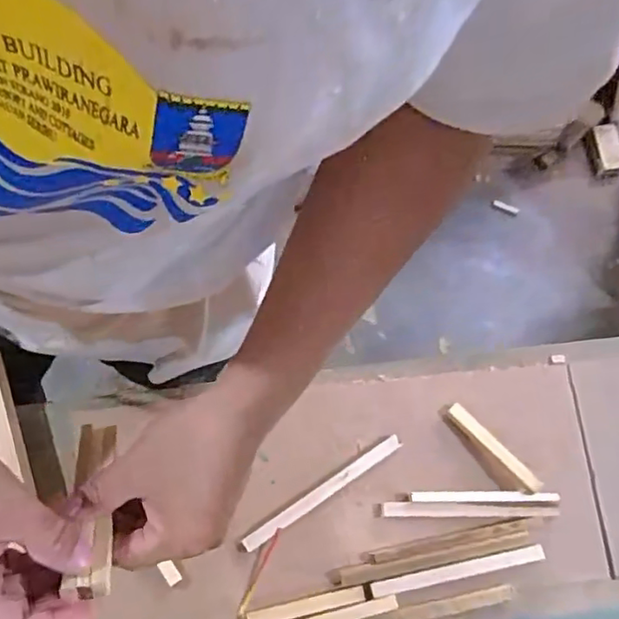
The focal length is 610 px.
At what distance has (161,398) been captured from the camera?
0.57m

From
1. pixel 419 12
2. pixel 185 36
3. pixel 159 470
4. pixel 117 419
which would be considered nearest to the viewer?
pixel 185 36

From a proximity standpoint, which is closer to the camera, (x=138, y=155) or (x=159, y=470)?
(x=138, y=155)

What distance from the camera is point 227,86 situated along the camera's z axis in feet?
0.75

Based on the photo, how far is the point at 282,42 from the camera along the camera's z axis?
22.2 centimetres

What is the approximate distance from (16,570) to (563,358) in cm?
54.0

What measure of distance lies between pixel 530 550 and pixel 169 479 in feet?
1.26

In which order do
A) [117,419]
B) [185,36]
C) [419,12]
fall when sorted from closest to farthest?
[185,36], [419,12], [117,419]

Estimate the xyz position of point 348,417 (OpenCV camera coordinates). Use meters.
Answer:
(0.036, 0.107, 0.587)

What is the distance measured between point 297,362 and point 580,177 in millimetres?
1619

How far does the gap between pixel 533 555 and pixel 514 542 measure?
0.070 ft

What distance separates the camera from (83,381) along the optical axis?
1.30 m

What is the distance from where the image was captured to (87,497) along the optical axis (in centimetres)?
33.7

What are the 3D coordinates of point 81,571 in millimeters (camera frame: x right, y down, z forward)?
(-127, 146, 306)

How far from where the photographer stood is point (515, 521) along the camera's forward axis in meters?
0.56

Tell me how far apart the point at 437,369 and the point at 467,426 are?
0.217 feet

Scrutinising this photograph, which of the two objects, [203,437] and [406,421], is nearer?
[203,437]

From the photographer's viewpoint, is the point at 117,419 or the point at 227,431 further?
the point at 117,419

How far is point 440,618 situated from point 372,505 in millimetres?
117

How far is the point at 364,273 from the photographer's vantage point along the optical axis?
1.251 ft

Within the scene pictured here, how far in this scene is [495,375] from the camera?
25.02 inches

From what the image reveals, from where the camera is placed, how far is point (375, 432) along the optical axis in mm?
581

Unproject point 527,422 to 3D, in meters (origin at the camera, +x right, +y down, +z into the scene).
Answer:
(0.209, 0.115, 0.610)
